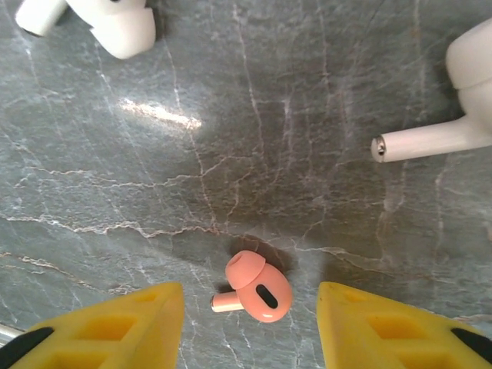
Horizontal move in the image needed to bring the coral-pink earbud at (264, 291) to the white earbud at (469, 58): right.
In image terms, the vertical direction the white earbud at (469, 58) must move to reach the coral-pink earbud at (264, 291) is down.
